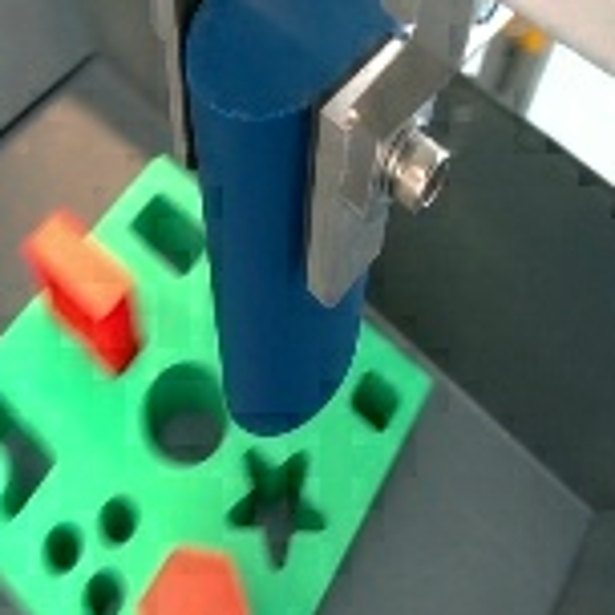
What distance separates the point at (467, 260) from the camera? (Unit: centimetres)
43.0 cm.
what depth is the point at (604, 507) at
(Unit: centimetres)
44.1 cm.
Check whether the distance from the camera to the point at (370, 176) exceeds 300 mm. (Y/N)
N.
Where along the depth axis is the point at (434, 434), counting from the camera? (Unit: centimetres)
45.4 cm.
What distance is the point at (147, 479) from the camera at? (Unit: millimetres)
361 mm.
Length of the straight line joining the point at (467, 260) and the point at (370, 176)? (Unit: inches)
13.1 in.
